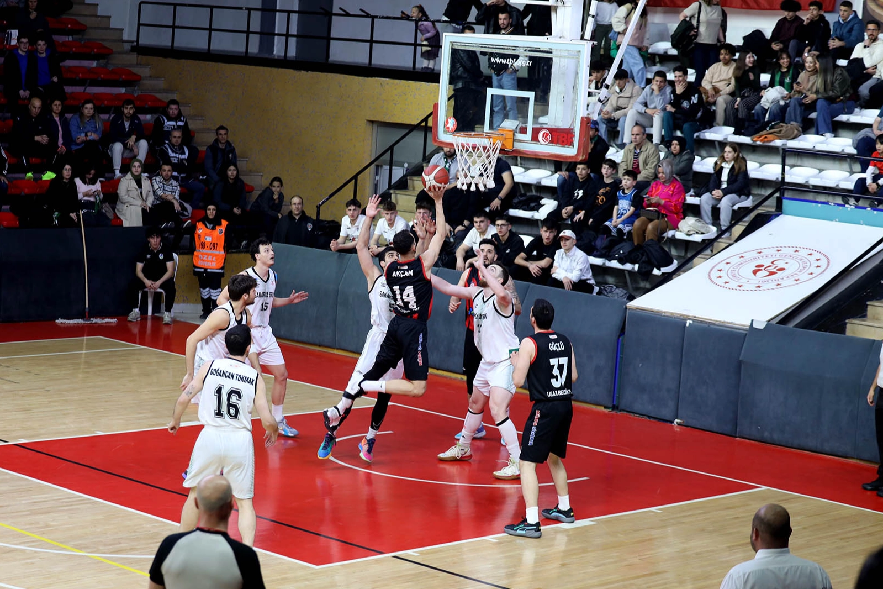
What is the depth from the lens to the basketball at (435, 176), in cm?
1225.0
